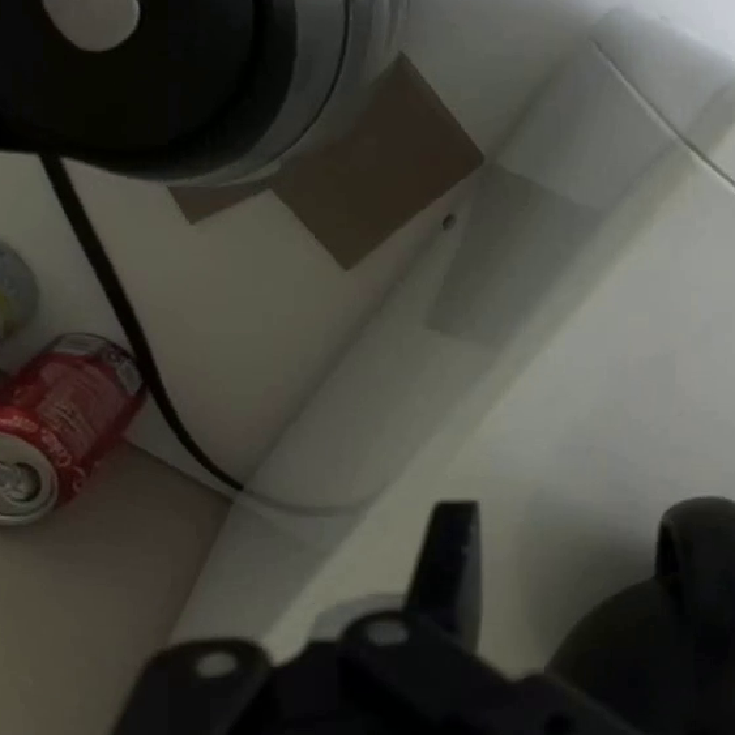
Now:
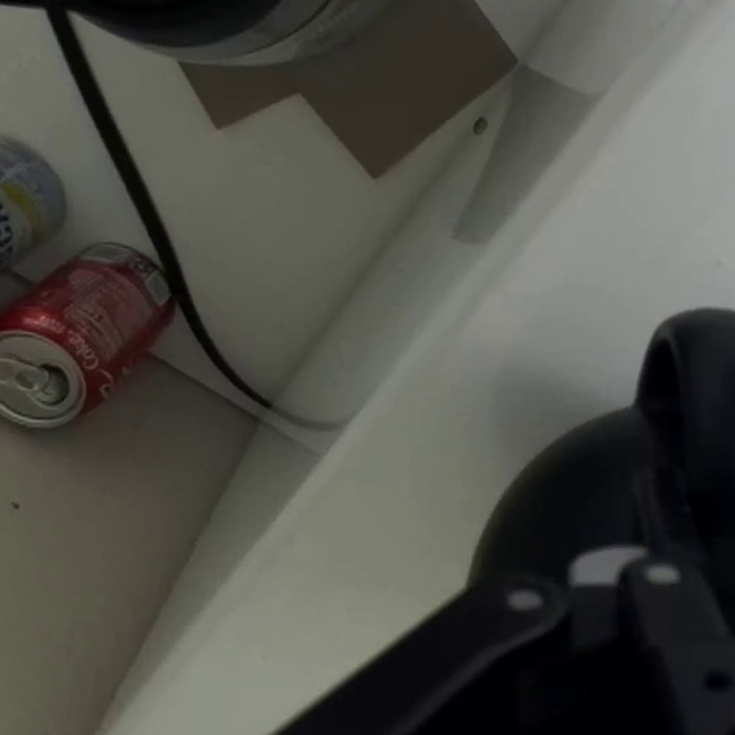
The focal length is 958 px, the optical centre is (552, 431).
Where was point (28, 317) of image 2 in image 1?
[0, 417]
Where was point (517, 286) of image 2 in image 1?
[492, 437]
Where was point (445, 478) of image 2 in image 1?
hidden
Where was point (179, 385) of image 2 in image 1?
[150, 470]
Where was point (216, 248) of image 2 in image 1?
[188, 337]
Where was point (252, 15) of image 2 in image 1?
[232, 155]
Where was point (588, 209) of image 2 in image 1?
[559, 368]
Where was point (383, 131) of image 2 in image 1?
[354, 225]
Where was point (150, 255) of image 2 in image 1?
[122, 343]
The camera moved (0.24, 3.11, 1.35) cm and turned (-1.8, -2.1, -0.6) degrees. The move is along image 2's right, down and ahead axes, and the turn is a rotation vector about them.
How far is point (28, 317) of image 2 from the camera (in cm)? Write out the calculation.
Same point in image 1: (0, 417)
Lens distortion: small
Corrected for the turn = (0, 417) rotated by (1.8, 2.1, 0.6) degrees = (46, 382)
Parallax in y = 382 − 317 = 65 px
Pixels from centre = 382 − 431 = -49 px
Depth = (focal length × move down − pixels from centre × move ahead) / parallax = (958 × 3.11 − (-49) × 1.35) / 65 = (2979.38 − (-66.15)) / 65 = 3045.53 / 65 = 46.9 cm
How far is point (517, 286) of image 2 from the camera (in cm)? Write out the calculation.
Same point in image 1: (492, 437)
Lens distortion: small
Corrected for the turn = (492, 437) rotated by (1.8, 2.1, 0.6) degrees = (527, 406)
Parallax in y = 406 − 286 = 120 px
Pixels from centre = 406 − 431 = -25 px
Depth = (focal length × move down − pixels from centre × move ahead) / parallax = (958 × 3.11 − (-25) × 1.35) / 120 = (2979.38 − (-33.75)) / 120 = 3013.13 / 120 = 25.1 cm
